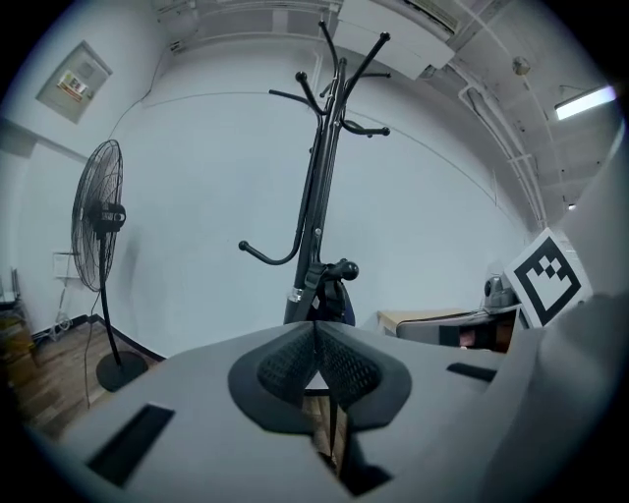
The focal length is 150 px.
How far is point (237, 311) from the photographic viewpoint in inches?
31.52

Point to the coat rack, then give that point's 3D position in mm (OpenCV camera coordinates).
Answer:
[319,196], at (10, -103, 279)

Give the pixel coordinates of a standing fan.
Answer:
[101,220]

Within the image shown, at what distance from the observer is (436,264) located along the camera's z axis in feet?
3.48

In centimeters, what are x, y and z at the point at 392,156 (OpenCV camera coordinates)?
(62.0, -74.6, 99.4)

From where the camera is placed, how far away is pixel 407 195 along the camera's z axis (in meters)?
1.01

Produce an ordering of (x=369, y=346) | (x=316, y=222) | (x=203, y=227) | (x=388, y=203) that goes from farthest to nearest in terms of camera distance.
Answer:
(x=388, y=203) → (x=203, y=227) → (x=316, y=222) → (x=369, y=346)

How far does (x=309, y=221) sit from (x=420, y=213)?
115.9 centimetres

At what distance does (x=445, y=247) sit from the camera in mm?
1084

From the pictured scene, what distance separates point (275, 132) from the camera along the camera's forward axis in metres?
0.84

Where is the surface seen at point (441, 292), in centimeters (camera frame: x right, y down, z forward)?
(114.3, 38.2, 107.6)

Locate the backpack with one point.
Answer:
[337, 302]

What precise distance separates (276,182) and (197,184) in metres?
0.53

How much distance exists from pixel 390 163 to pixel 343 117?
3.088ft

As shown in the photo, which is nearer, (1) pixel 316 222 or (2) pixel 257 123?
(1) pixel 316 222

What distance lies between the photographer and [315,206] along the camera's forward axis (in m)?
0.28

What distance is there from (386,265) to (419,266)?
0.32 metres

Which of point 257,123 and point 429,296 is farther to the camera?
point 429,296

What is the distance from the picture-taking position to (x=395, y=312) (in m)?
0.93

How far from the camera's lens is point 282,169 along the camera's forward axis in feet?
2.79
